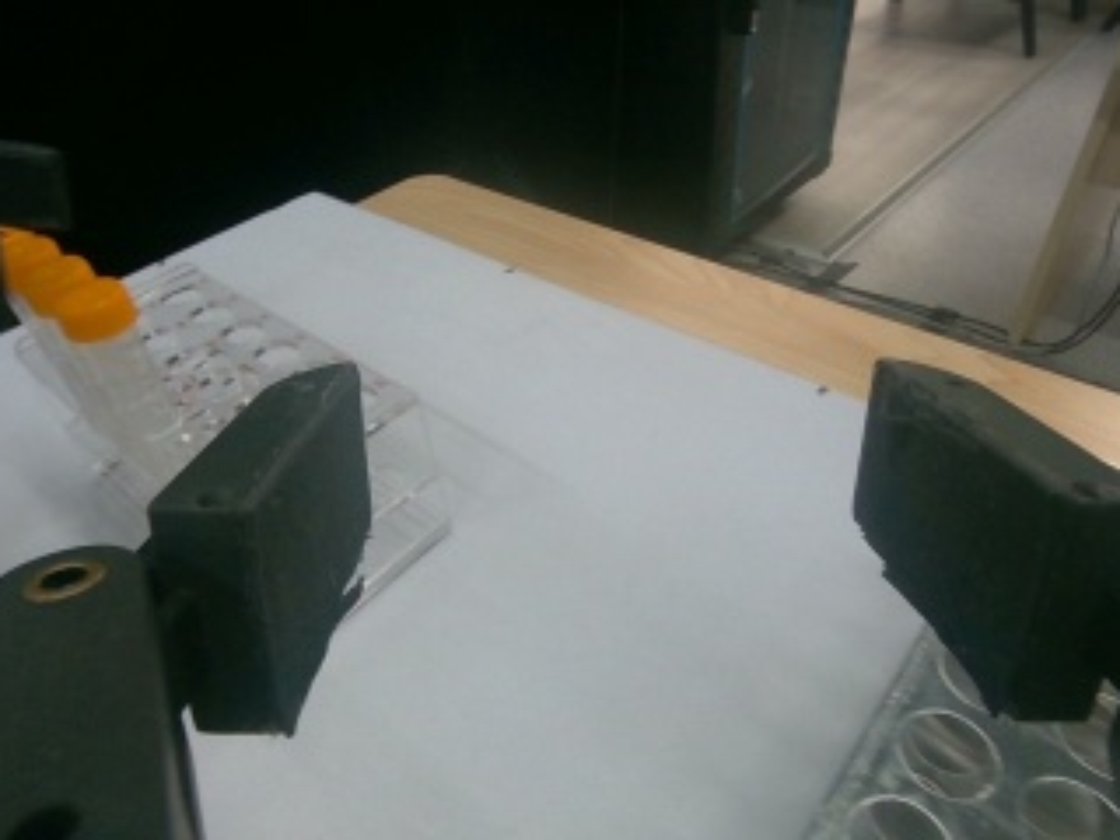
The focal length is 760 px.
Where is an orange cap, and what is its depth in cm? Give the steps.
Location: (92, 306)
Endpoints: (65, 327), (128, 296)
Apparent size = √((128 - 65)² + (327 - 296)²) = 70 px
True size ≈ 2.0 cm
Distance from the camera = focal length · true size / apparent size = 760 · 2.0 / 70 = 21.7 cm
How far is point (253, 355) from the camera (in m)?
0.288
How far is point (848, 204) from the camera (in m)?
1.971
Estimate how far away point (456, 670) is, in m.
0.259
